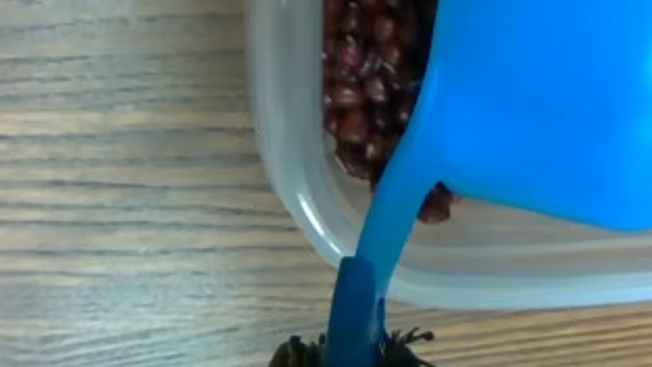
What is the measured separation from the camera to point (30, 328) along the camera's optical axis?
0.213 meters

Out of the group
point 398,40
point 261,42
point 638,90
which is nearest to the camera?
point 638,90

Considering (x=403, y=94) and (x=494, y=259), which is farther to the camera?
(x=494, y=259)

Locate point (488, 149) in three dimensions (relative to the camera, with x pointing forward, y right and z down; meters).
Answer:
(0.126, 0.031, -0.007)

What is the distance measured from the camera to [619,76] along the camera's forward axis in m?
0.114

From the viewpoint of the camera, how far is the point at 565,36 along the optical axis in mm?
115

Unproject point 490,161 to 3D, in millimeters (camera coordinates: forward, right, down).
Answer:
(127, 31, -4)

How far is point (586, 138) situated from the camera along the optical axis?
0.393 feet

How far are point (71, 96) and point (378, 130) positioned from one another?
0.084m

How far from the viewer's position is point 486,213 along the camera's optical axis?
215mm

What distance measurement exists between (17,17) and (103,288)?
0.273 ft

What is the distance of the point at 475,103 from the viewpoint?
12.3 centimetres

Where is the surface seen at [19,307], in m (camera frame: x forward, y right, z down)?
(0.209, -0.091, 0.036)

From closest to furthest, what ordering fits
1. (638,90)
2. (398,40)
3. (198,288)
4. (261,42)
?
(638,90)
(398,40)
(261,42)
(198,288)

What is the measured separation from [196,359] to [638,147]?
0.521ft

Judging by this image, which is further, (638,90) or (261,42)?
(261,42)

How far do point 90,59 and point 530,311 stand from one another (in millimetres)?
165

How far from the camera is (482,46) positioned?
0.395 feet

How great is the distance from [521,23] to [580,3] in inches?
0.41

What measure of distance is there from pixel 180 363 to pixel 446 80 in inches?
5.70

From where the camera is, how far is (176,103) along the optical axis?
0.189 m

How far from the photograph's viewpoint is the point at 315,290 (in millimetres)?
220

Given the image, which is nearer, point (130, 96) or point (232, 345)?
point (130, 96)
